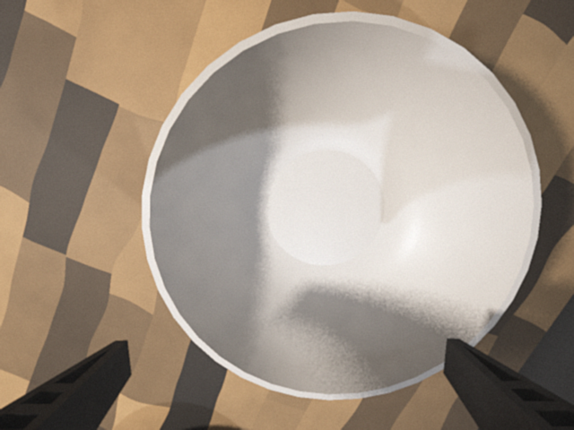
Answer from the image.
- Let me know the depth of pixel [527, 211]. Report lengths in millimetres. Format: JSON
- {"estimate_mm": 119}
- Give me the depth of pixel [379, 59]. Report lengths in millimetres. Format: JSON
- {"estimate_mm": 120}
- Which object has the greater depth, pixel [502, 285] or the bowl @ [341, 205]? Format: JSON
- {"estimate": "bowl @ [341, 205]"}
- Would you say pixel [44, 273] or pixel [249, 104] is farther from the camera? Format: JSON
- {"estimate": "pixel [44, 273]"}
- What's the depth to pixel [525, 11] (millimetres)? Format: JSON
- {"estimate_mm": 149}
